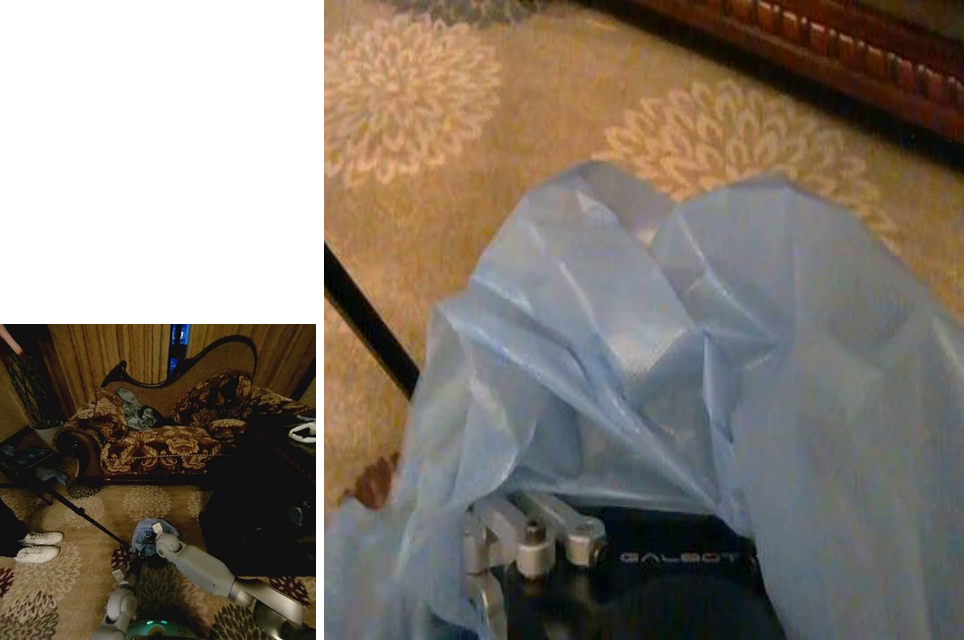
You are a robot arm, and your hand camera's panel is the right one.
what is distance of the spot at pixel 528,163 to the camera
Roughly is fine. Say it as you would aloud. twenty-five inches
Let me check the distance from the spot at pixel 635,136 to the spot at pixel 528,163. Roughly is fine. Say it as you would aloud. seven inches
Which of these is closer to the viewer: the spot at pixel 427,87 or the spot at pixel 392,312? the spot at pixel 392,312
